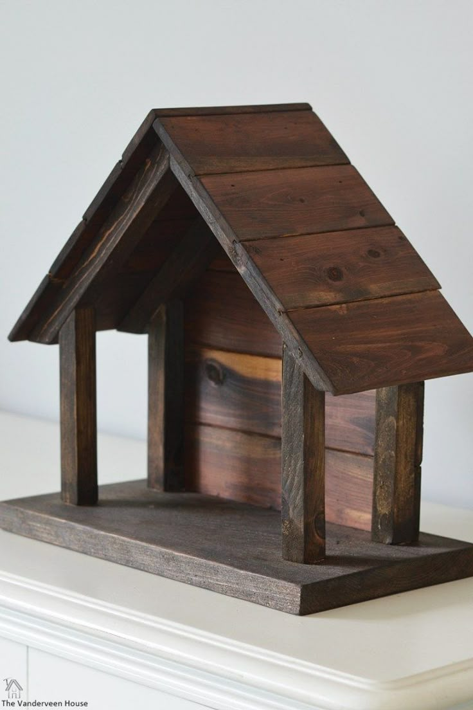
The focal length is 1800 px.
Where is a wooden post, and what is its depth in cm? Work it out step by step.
Location: (303, 466)
Endpoints: (283, 347), (305, 562)
Apparent span = √((305 - 283)² + (562 - 347)²) = 216 px
Real span ≈ 13.8 cm
Depth = focal length × real span / apparent span = 1800 × 13.8 / 216 = 115.0 cm
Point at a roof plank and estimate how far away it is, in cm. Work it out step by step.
Location: (340, 266)
Endpoints: (258, 266), (425, 266)
Apparent span = 425 - 258 = 167 px
Real span ≈ 10.8 cm
Depth = focal length × real span / apparent span = 1800 × 10.8 / 167 = 116.4 cm
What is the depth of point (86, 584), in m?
1.176
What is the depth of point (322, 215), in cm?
118.8
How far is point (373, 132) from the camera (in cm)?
144.6
